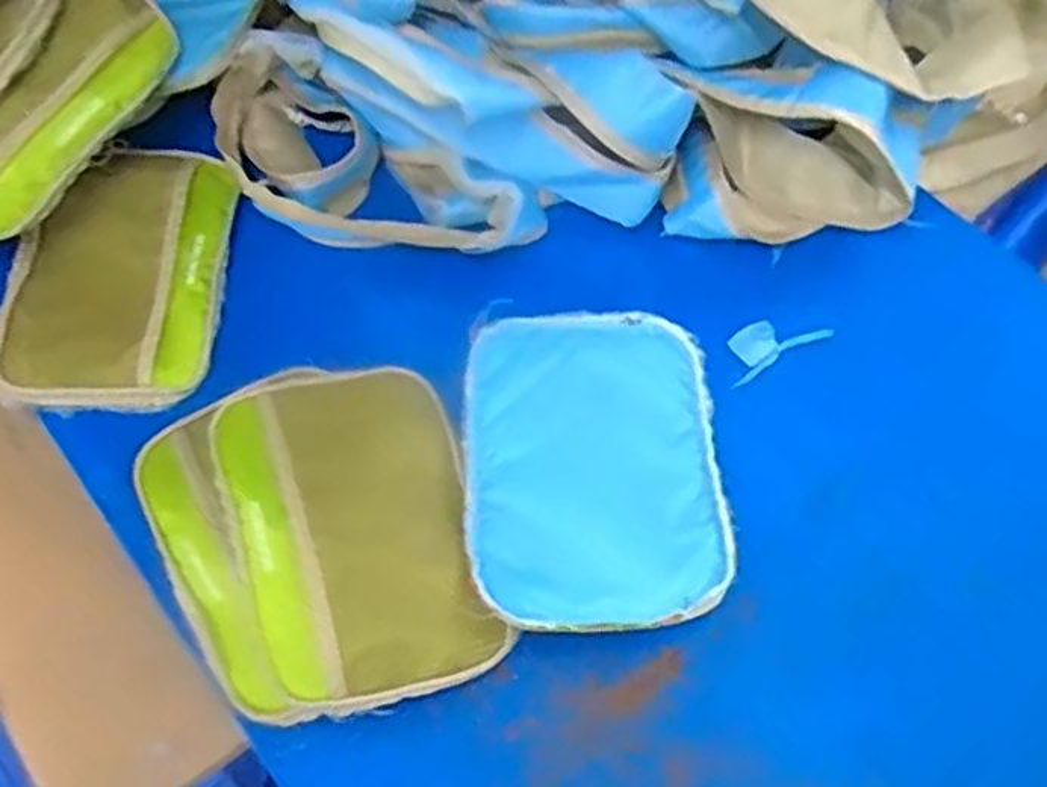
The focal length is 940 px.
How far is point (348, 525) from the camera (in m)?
0.49
